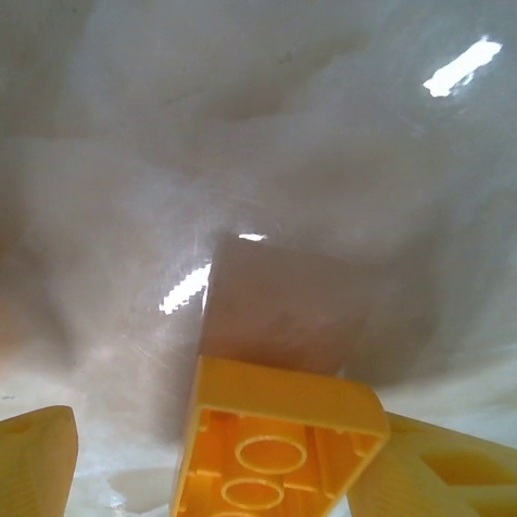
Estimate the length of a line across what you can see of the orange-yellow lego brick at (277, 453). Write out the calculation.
Real size: about 3.2 cm
Edge pixels: (186, 438), (363, 468)
Size in pixels = sqrt((363 - 186)^2 + (468 - 438)^2) = 180 px
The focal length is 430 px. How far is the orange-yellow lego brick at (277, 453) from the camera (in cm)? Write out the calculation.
Depth = focal length * real size / size in pixels = 430 * 3.2 / 180 = 7.6 cm
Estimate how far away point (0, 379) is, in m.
0.108
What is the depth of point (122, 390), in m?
0.105
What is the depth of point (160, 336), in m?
0.092
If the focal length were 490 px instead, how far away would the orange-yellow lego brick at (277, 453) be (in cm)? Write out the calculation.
Depth = focal length * real size / size in pixels = 490 * 3.2 / 180 = 8.7 cm
